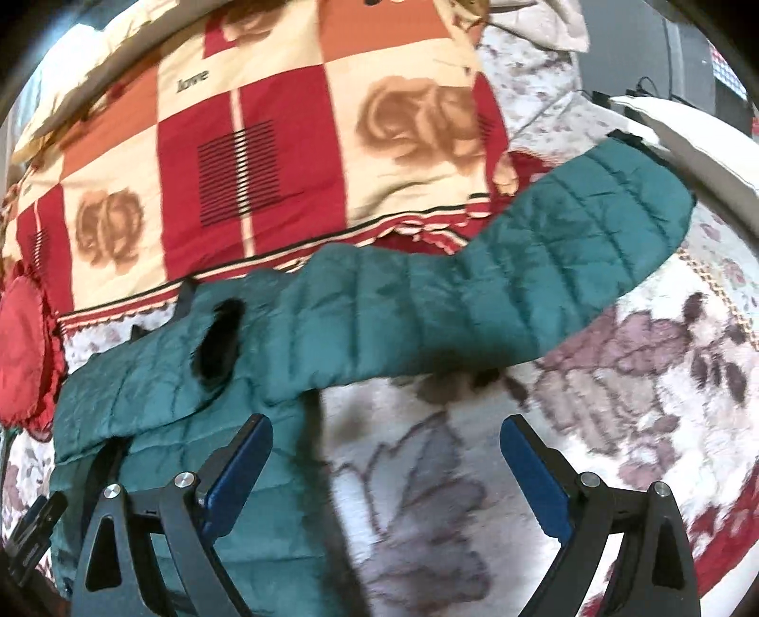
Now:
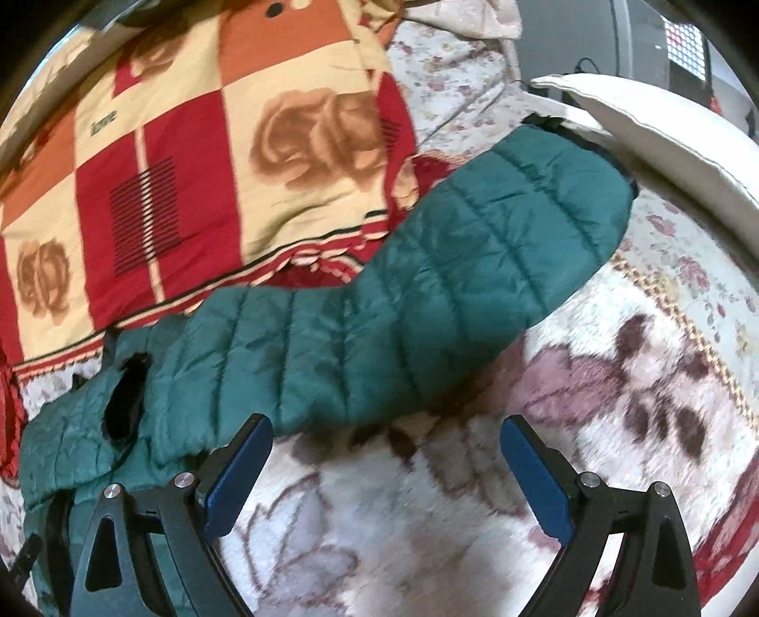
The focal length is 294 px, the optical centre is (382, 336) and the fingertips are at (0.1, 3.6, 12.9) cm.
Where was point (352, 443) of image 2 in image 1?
[474, 386]
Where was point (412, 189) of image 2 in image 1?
[513, 178]
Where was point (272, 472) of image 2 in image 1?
[397, 411]
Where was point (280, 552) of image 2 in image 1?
[405, 489]
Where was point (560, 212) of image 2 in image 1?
[643, 210]
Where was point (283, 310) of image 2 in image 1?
[401, 267]
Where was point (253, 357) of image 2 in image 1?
[385, 301]
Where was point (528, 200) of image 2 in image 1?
[619, 198]
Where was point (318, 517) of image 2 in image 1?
[446, 451]
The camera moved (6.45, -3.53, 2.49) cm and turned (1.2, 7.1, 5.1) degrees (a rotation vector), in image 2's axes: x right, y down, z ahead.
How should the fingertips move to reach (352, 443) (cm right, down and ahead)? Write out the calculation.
In image 1: (474, 386)
Lens distortion: too large to triangulate
Estimated depth: about 18.6 cm
Right of the camera: about -2.0 cm
Down from the camera: about 7.1 cm
Offset = (right, down, depth) - fingertips = (-2.0, 7.1, 18.6) - (0.1, 3.6, 12.9) = (-2.1, 3.5, 5.7) cm
Is that point where the fingertips would close? no
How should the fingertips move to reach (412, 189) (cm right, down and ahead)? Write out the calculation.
In image 1: (513, 178)
Lens distortion: too large to triangulate
Estimated depth: about 26.1 cm
Right of the camera: about 3.0 cm
Down from the camera: about -14.5 cm
Offset = (right, down, depth) - fingertips = (3.0, -14.5, 26.1) - (0.1, 3.6, 12.9) = (2.9, -18.1, 13.2) cm
Is that point where the fingertips would close? no
